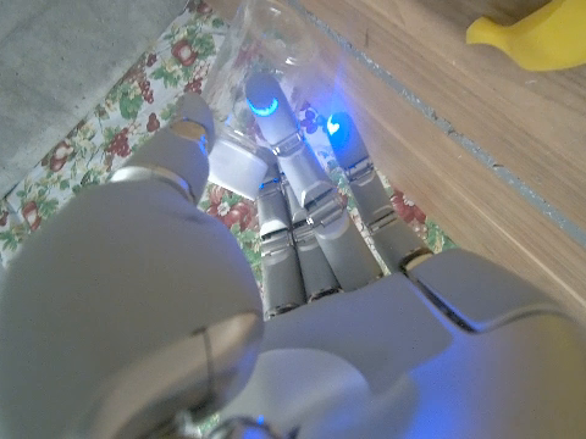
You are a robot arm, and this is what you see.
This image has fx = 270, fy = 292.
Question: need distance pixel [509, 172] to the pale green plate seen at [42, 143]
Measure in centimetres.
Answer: not in this picture

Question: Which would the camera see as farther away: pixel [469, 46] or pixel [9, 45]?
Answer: pixel [9, 45]

